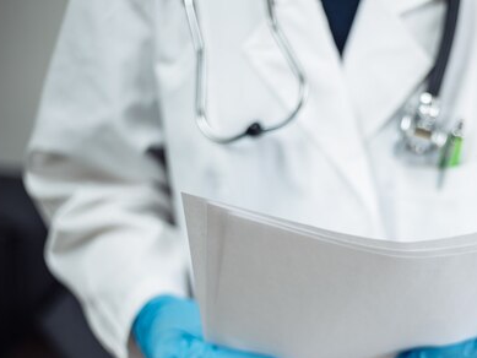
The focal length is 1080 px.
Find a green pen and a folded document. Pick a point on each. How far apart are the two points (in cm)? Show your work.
Green pen: at (450, 152), depth: about 95.5 cm
Folded document: at (352, 289), depth: about 82.1 cm
Difference across the image: about 14.5 cm
Depth difference = 95.5 - 82.1 = 13.4 cm
Total distance = sqrt(difference across the image^2 + depth difference^2) = sqrt(14.5^2 + 13.4^2) = 19.7 cm
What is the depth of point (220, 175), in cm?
96.8
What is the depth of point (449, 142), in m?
0.945
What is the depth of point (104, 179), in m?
1.074
